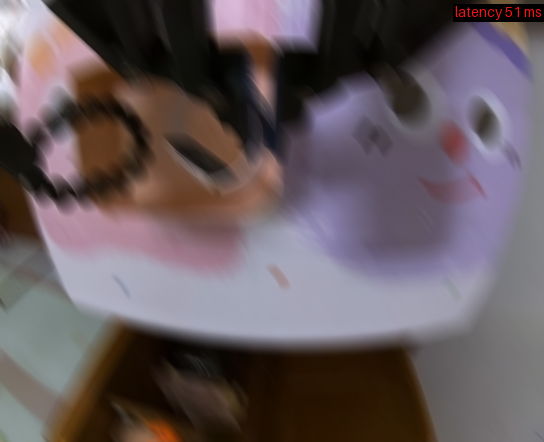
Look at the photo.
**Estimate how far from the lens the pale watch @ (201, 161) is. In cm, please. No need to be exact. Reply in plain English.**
Estimated at 13 centimeters.

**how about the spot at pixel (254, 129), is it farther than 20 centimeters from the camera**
Nope

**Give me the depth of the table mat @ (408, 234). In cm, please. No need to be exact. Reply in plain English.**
23 centimeters from the camera.

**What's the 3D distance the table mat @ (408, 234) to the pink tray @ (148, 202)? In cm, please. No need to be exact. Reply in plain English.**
I'd say 26 centimeters.

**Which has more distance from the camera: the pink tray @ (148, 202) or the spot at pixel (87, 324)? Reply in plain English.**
The spot at pixel (87, 324), I'd say.

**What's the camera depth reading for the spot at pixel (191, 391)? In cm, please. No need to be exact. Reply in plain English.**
75 centimeters.

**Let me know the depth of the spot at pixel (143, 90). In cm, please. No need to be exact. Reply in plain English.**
Roughly 19 centimeters.

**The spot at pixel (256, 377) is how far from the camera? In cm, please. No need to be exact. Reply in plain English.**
Approximately 113 centimeters.

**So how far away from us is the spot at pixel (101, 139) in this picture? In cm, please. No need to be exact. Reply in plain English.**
Somewhere near 19 centimeters.

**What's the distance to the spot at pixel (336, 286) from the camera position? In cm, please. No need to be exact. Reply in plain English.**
Maybe 26 centimeters.

